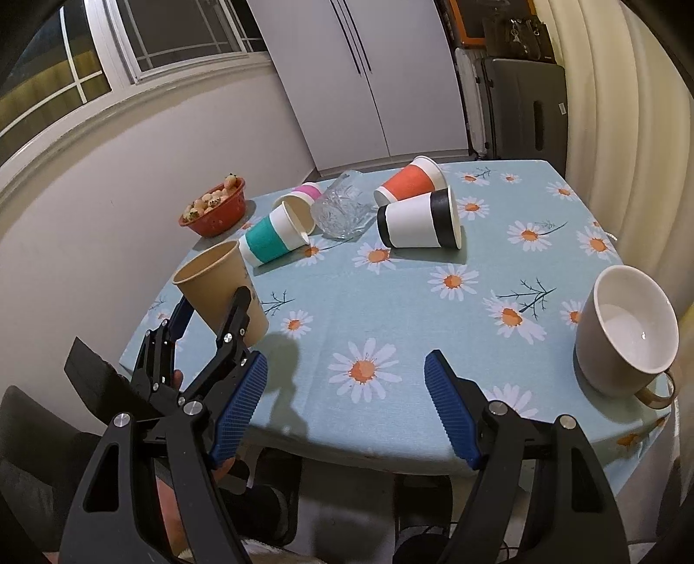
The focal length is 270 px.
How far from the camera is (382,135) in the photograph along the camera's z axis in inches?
55.38

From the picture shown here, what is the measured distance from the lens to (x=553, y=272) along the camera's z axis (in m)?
0.226

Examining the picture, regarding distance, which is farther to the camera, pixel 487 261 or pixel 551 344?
pixel 487 261

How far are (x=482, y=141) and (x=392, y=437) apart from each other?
4.805ft

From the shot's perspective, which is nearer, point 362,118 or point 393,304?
point 393,304

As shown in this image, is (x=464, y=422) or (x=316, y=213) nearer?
(x=464, y=422)

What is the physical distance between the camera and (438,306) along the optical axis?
253 mm

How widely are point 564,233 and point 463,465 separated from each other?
0.303m

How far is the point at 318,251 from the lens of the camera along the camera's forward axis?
379 mm

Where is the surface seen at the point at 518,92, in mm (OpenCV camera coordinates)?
(672, -755, 640)

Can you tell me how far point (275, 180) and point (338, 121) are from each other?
55.5 centimetres

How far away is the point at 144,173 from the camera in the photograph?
617 mm

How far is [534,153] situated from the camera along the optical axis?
31.55 inches

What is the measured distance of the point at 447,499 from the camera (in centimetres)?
37.1

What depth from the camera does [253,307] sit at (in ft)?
0.728

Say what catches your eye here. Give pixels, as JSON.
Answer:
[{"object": "beige mug", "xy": [625, 334]}, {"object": "glass tumbler", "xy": [341, 211]}]

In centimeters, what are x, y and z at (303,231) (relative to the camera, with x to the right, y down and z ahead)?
(-6.3, -9.1, 41.3)

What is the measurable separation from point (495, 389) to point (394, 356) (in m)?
0.095
